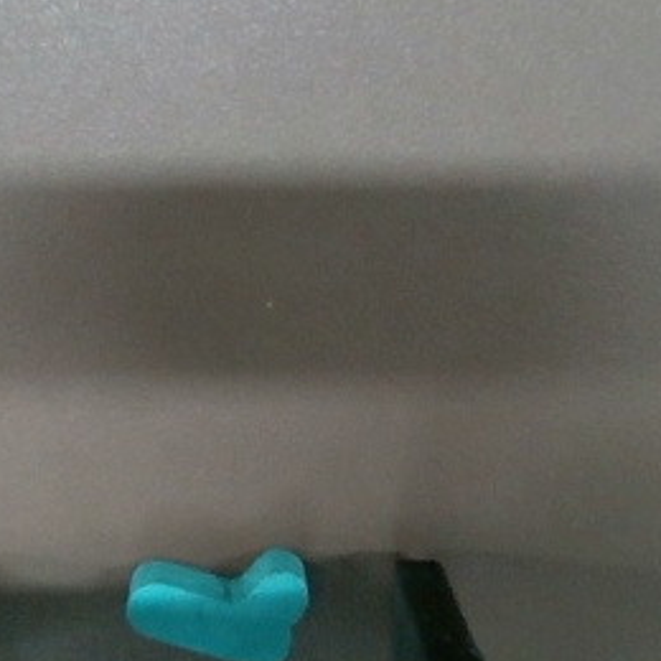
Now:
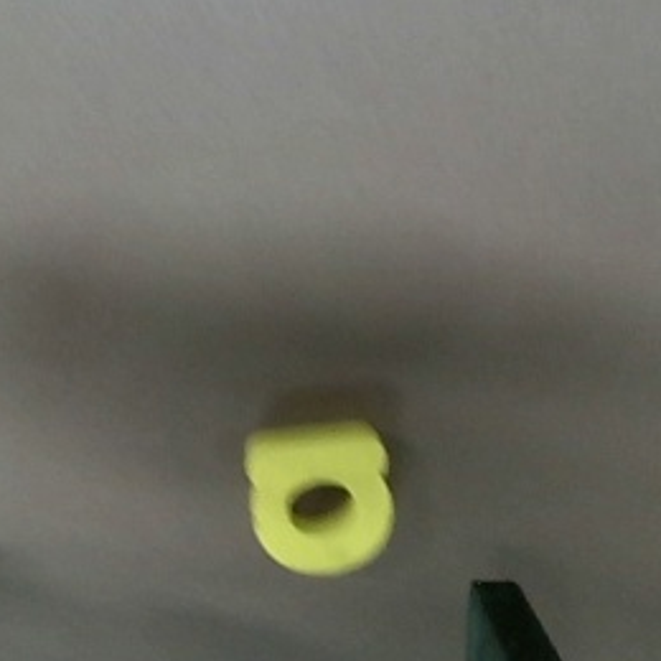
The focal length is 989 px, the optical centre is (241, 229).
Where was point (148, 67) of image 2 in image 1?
[267, 488]
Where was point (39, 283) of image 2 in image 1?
out of view
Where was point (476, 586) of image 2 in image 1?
on the gripper
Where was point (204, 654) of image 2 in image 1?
out of view
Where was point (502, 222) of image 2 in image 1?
out of view
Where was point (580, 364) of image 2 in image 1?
out of view
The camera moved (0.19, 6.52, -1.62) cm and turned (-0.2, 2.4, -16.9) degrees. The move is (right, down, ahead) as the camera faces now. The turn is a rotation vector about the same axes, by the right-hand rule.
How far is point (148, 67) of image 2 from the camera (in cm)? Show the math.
Match in image 1: (267, 488)
Lens distortion: small
Corrected for the turn = (267, 488) rotated by (0.2, -2.4, 16.9) degrees = (150, 475)
Shift in y = 475 − 67 = 408 px
Pixels from centre = 475 − 229 = 246 px
Depth = (focal length × move down − pixels from centre × move ahead) ÷ shift = (989 × 6.52 − 246 × (-1.62)) ÷ 408 = (6448.28 − (-398.52)) ÷ 408 = 6846.8 ÷ 408 = 16.8 cm
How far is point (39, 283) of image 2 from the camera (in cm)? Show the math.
Match in image 1: out of view, so can't triangulate
Estimated depth ≈ 17.3 cm
